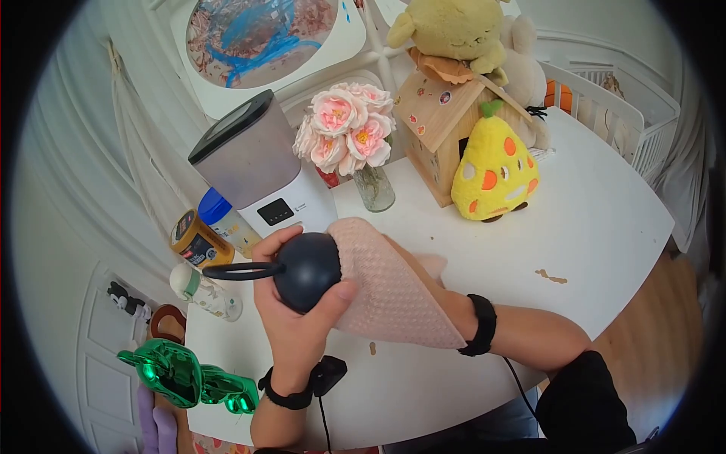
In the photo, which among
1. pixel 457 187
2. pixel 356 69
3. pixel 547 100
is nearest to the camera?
pixel 457 187

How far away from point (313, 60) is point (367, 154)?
0.935ft

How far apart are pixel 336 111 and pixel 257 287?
277mm

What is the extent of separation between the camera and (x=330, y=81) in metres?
0.503

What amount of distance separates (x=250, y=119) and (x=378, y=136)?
207 millimetres

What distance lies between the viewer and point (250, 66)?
0.417 meters

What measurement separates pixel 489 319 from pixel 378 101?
1.055ft

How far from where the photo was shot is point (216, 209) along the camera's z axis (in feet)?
1.406

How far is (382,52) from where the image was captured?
48.1 centimetres

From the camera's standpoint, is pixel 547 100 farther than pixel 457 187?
Yes

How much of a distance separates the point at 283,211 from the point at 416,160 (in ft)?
1.106

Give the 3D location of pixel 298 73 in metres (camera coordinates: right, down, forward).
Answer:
(-0.159, -0.332, 0.427)

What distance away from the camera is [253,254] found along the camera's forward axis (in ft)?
0.608

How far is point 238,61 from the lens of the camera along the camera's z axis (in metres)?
0.402

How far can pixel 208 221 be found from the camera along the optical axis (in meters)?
0.442

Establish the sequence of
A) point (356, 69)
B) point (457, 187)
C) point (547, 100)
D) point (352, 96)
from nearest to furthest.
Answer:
point (352, 96)
point (457, 187)
point (356, 69)
point (547, 100)

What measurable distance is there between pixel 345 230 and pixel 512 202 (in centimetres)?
33.6

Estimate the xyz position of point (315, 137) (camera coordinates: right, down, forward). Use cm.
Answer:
(-8.8, -13.9, 35.9)

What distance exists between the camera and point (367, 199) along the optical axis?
50.1 cm

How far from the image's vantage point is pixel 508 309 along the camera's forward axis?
201 millimetres

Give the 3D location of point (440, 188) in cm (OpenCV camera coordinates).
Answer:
(14.8, -6.9, 46.3)

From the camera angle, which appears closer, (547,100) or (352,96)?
(352,96)
